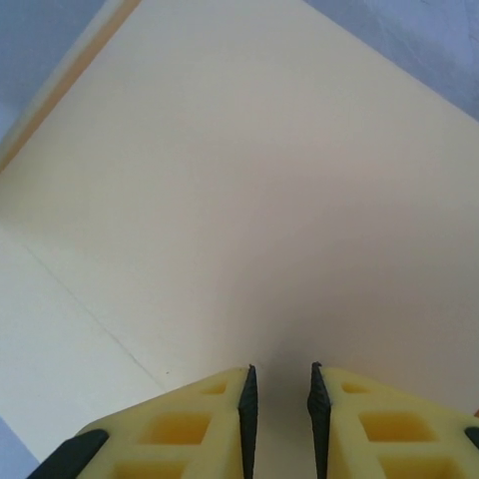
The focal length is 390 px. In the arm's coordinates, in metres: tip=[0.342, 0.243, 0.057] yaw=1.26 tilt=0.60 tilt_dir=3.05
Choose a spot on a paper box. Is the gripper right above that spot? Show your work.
Paper box: at (292, 200)
Spot straight below the gripper: (301, 358)
Offset right in the image ≈ -0.002 m
Offset up in the image ≈ 0.055 m
Image right, in the arm's axes = (cos(yaw), sin(yaw)) = (cos(1.26), sin(1.26)) = (0.306, 0.952)
Image up, in the arm's axes = (-sin(yaw), cos(yaw)) = (-0.952, 0.306)
Move = offset right × image right + offset up × image up = -0.002 × (0.306, 0.952) + 0.055 × (-0.952, 0.306) = (-0.053, 0.015) m
Target = tip + move = (0.342, 0.243) + (-0.053, 0.015) = (0.289, 0.258) m
Length of the move = √((-0.053)² + 0.015²) = 0.055 m
Lined up (within 0.02 m)? 0.055 ≥ 0.02, so no
